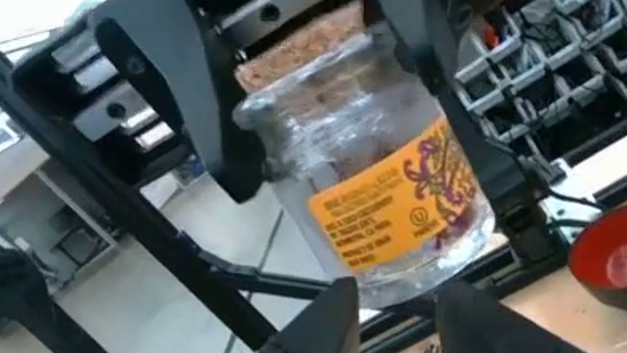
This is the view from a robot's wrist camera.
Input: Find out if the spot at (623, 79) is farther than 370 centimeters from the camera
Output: no
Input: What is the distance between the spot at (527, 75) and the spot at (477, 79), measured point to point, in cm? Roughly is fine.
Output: 19
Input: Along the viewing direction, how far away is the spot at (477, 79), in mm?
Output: 2059
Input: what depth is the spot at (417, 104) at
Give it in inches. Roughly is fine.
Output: 4
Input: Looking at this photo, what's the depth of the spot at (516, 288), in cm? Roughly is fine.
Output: 59
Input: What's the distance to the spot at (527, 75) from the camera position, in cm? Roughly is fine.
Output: 199
